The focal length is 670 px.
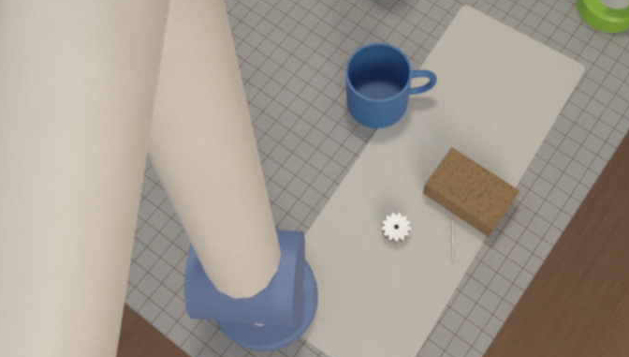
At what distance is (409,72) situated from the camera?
86.1 cm

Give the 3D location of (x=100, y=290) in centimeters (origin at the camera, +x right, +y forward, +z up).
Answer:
(-9.5, 30.2, -4.9)

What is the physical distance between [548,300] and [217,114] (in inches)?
47.98

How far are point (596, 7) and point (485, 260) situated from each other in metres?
0.401

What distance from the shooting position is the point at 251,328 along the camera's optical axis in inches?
31.75

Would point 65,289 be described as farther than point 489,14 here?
No

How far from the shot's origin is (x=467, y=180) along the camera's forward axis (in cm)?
84.8

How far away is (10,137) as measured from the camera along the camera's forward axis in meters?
0.274

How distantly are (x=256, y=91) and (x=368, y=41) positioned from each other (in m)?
0.179

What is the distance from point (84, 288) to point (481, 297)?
0.631 m

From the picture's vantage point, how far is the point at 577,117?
909 mm

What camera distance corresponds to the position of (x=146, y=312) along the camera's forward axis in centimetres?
85.8

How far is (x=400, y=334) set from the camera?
32.51 inches

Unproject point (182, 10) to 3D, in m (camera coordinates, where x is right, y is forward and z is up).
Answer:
(-0.066, 0.336, 0.084)

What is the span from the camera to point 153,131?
42.0 cm
